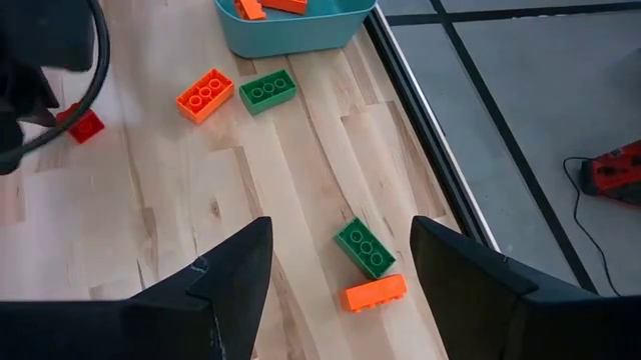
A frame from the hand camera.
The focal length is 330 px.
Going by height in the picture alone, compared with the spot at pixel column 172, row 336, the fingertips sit higher.
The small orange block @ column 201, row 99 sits 320 mm from the gripper's fingertips.
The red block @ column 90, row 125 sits 361 mm from the gripper's fingertips.
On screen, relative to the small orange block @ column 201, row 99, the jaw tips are lower.
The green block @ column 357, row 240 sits 254 mm from the gripper's fingertips.
